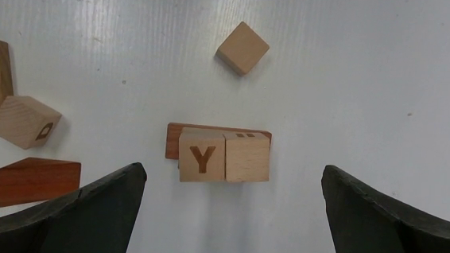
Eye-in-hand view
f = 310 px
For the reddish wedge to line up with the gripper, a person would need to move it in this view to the right.
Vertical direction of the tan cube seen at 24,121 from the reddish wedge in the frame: up
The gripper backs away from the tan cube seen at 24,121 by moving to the right.
